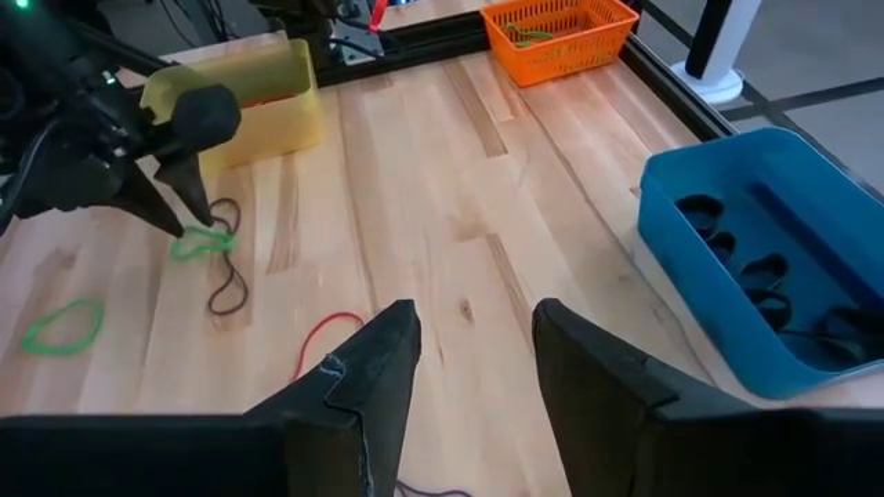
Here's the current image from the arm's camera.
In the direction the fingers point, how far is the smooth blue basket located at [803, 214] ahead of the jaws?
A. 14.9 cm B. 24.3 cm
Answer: B
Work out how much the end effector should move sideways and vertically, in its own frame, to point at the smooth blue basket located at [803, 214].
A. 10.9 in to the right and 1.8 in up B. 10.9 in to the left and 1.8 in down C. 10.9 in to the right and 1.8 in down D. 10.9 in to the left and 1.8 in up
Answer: C
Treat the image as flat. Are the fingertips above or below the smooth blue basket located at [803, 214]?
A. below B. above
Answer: A
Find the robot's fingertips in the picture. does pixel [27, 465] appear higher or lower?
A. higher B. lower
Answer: B
